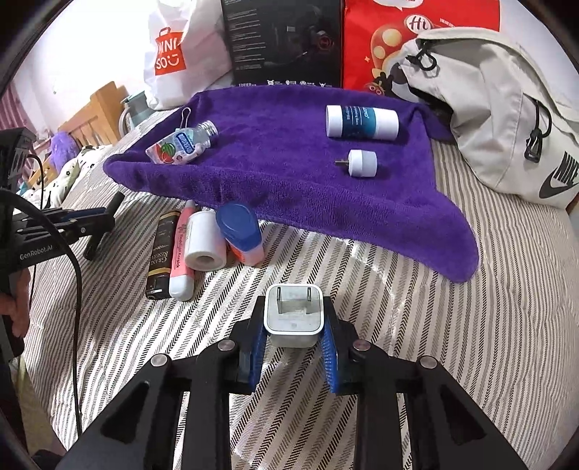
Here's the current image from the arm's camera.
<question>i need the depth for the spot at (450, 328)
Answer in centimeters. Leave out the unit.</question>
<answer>10.9</answer>
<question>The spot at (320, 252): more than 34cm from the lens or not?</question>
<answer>no</answer>
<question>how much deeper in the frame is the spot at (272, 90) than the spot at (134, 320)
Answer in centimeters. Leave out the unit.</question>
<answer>13.5</answer>
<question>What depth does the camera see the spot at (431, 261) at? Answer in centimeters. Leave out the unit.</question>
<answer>12.8</answer>
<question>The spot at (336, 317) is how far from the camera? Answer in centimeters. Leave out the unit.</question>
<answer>9.3</answer>
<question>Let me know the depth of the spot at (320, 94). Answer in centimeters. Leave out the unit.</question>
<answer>24.5</answer>
